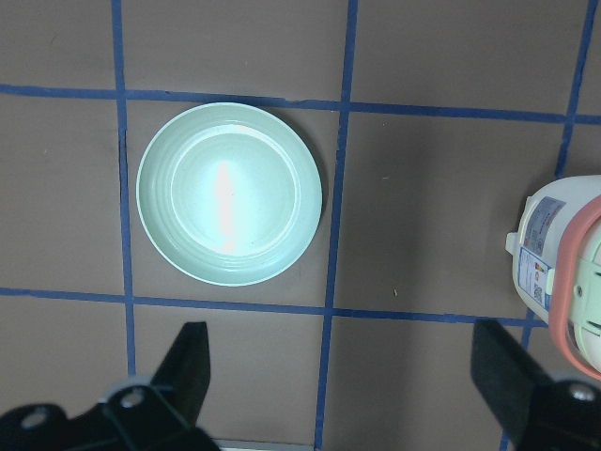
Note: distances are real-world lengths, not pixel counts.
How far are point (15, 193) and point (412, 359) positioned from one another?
0.50 metres

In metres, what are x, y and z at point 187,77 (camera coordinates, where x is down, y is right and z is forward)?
(-0.159, -0.127, 0.470)

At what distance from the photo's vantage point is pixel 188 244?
0.50 meters

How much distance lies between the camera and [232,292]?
1.682 ft

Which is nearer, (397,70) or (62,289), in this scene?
(397,70)

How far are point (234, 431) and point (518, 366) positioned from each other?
50.1 centimetres

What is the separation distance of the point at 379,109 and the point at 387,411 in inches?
14.21

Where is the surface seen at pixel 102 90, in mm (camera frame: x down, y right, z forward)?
(-146, -220, 474)

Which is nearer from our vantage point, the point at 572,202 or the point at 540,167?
the point at 572,202

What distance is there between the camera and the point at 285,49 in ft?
1.52

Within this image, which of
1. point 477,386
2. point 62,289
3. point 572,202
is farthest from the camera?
point 62,289

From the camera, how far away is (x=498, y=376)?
0.422ft

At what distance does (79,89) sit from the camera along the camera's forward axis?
0.47 m

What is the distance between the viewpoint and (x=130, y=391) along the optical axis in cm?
10.5

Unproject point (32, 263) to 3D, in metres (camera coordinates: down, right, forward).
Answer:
(0.046, -0.321, 0.511)

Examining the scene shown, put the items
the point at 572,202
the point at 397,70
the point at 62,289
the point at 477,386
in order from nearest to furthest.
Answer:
the point at 477,386 → the point at 572,202 → the point at 397,70 → the point at 62,289

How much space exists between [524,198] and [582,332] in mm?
186

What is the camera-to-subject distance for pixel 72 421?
0.10 m

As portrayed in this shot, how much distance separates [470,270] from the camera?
0.50 metres

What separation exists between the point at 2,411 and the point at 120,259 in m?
0.26

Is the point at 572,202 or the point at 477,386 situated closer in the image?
the point at 477,386

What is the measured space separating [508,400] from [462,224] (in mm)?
393

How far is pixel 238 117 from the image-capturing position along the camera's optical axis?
1.542 feet
